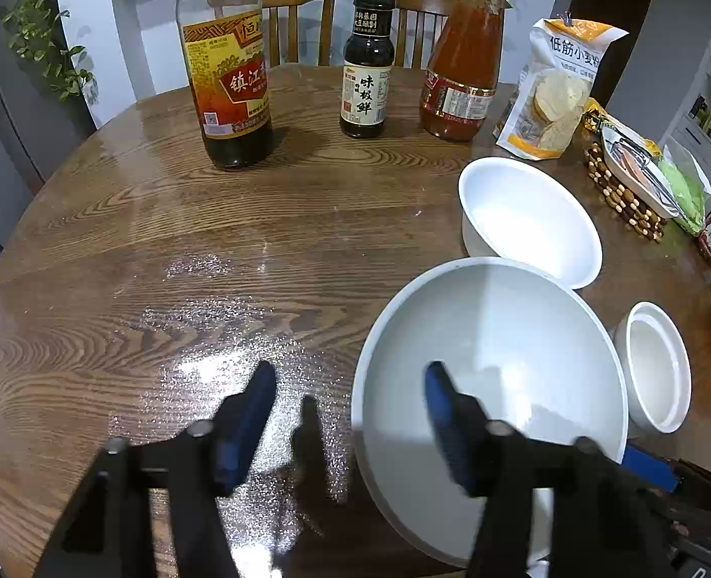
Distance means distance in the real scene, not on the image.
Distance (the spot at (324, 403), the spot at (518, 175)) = 20.9 cm
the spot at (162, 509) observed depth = 11.1 cm
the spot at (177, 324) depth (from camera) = 16.8 cm
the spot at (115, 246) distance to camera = 19.4 cm
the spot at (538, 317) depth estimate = 14.5 cm
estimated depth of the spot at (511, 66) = 106.0 cm
